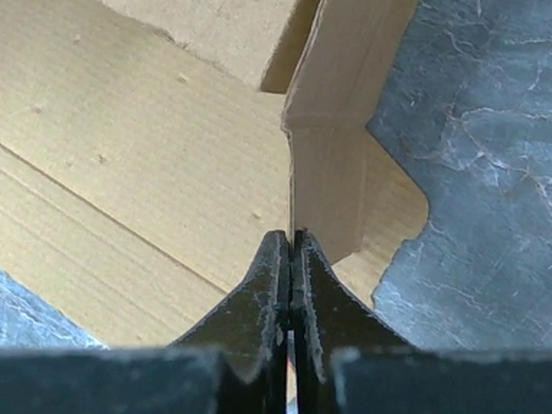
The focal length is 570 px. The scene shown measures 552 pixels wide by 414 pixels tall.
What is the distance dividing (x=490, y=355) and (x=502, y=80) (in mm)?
176

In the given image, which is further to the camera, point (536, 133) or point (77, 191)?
point (77, 191)

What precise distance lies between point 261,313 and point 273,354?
1.5 centimetres

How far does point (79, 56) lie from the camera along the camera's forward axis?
24.2 cm

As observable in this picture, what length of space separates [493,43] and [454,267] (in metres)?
0.080

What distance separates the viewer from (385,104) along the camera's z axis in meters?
0.204

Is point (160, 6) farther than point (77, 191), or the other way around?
point (77, 191)

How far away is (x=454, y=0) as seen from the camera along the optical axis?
0.191m

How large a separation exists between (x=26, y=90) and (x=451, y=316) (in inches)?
8.06

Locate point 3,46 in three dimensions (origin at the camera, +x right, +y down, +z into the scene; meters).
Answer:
(-0.123, -0.073, 0.255)

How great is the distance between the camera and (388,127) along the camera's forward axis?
0.204 meters

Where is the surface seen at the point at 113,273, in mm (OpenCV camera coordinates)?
(-71, 29, 250)

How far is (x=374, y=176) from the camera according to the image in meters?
0.208

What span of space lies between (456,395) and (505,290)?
0.180 meters

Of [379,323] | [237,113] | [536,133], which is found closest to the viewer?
[379,323]

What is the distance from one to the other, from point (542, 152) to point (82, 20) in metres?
0.191

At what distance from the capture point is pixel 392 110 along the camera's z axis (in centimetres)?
20.3

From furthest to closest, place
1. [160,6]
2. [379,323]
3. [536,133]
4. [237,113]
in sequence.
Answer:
[237,113] → [536,133] → [160,6] → [379,323]

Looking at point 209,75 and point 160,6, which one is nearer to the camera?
point 160,6

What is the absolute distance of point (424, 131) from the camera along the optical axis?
200 millimetres

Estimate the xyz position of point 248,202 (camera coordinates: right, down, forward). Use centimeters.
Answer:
(-1.1, -0.2, 22.3)

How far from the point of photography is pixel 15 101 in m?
0.257

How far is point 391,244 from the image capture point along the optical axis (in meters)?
0.209
